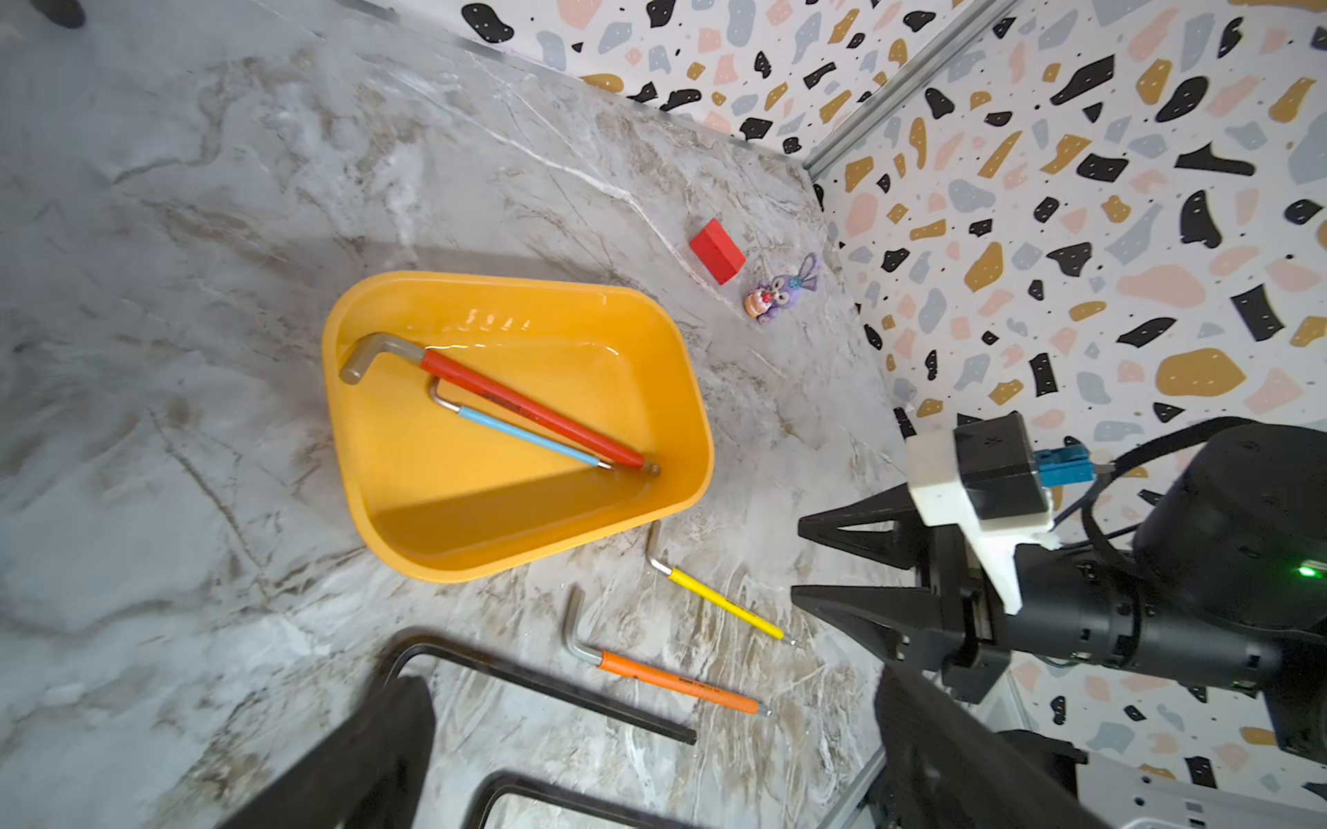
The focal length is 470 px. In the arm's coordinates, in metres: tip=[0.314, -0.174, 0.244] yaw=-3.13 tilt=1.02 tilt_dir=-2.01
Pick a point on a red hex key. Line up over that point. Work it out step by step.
Red hex key: at (531, 408)
Spot straight below the gripper: (422, 664)
Gap right in the image ~ 0.040 m
Gap up in the image ~ 0.154 m
Image right, in the arm's axes = (cos(yaw), sin(yaw)) = (cos(-3.13), sin(-3.13)) = (-1.000, -0.012)
Image up, in the arm's axes = (-sin(yaw), cos(yaw)) = (0.012, -1.000)
Move = gap right * image right + gap up * image up = 0.040 * (-1.000, -0.012) + 0.154 * (0.012, -1.000) = (-0.038, -0.154) m
Target = tip + move = (0.314, -0.174) + (-0.038, -0.154) = (0.276, -0.328) m
Distance to move = sqrt((-0.038)**2 + (-0.154)**2) = 0.159 m
Lined up to begin with (within 0.02 m)? 0.159 >= 0.02, so no
